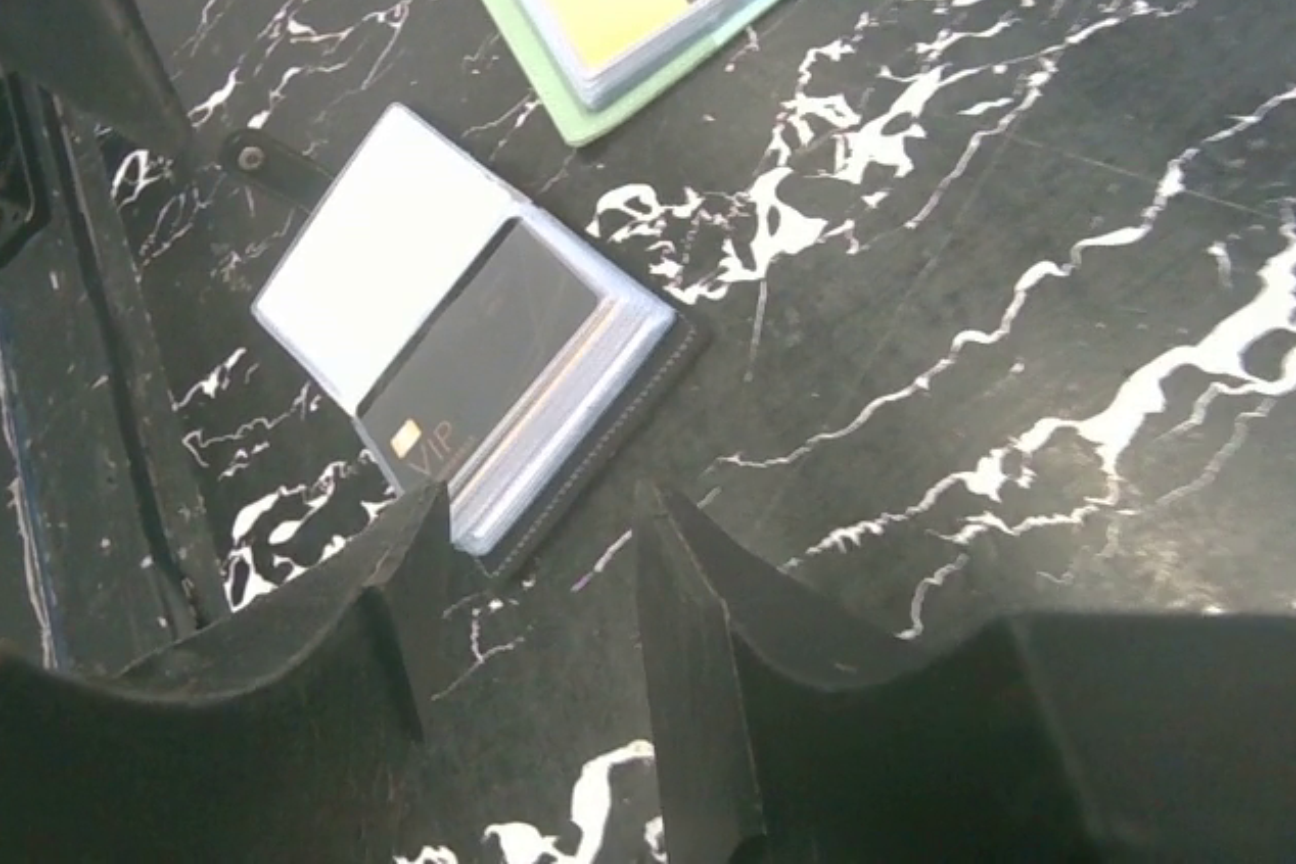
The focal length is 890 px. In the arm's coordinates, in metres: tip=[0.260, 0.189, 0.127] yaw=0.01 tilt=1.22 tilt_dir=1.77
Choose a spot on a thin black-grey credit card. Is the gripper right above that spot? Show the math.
Thin black-grey credit card: at (516, 307)
Going straight down, the gripper lands at: (732, 558)
Gap right in the picture ≈ -0.055 m
Gap up in the picture ≈ 0.078 m
Picture right, in the arm's axes = (cos(yaw), sin(yaw)) = (cos(0.01), sin(0.01)) = (1.000, 0.010)
Picture up, in the arm's axes = (-sin(yaw), cos(yaw)) = (-0.010, 1.000)
Move = gap right * picture right + gap up * picture up = -0.055 * (1.000, 0.010) + 0.078 * (-0.010, 1.000) = (-0.056, 0.077) m
Target = tip + move = (0.260, 0.189) + (-0.056, 0.077) = (0.204, 0.266) m
Length of the move = sqrt((-0.056)^2 + 0.077^2) = 0.095 m
Lined up (within 0.02 m)? 0.095 >= 0.02, so no
